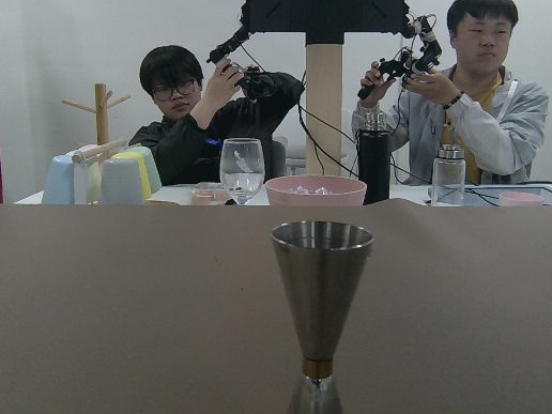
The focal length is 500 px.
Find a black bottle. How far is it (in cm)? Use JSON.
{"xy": [372, 138], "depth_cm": 109.1}
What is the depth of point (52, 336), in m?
0.370
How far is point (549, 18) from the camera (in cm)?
261.8
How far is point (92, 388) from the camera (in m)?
0.306
